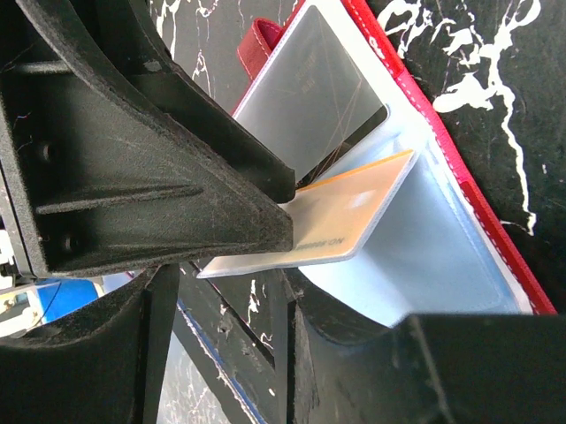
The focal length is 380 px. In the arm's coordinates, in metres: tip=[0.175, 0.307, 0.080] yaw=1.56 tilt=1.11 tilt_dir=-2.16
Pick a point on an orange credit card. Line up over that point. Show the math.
Orange credit card: at (361, 208)
Where the gripper would land: (341, 227)
Offset right in the picture ≈ 0.044 m
Offset up in the picture ≈ 0.030 m
Picture right, in the arm's axes = (cos(yaw), sin(yaw)) = (cos(1.56), sin(1.56)) = (0.011, 1.000)
Picture up, in the arm's axes = (-sin(yaw), cos(yaw)) = (-1.000, 0.011)
Move = offset right × picture right + offset up × picture up = 0.044 × (0.011, 1.000) + 0.030 × (-1.000, 0.011) = (-0.030, 0.044) m
New position = tip + move = (0.175, 0.307) + (-0.030, 0.044) = (0.145, 0.351) m
Distance to move = √((-0.030)² + 0.044²) = 0.053 m
Lined up before moving (within 0.02 m)? 0.053 ≥ 0.02, so no
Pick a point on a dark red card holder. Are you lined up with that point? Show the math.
Dark red card holder: at (257, 49)
Where the gripper would land: (341, 227)
Offset right in the picture ≈ -0.049 m
Offset up in the picture ≈ 0.079 m
Picture right, in the arm's axes = (cos(yaw), sin(yaw)) = (cos(1.56), sin(1.56)) = (0.011, 1.000)
Picture up, in the arm's axes = (-sin(yaw), cos(yaw)) = (-1.000, 0.011)
Move = offset right × picture right + offset up × picture up = -0.049 × (0.011, 1.000) + 0.079 × (-1.000, 0.011) = (-0.080, -0.048) m
New position = tip + move = (0.175, 0.307) + (-0.080, -0.048) = (0.095, 0.259) m
Distance to move = √((-0.080)² + (-0.048)²) = 0.093 m
Lined up (within 0.02 m)? 0.093 ≥ 0.02, so no
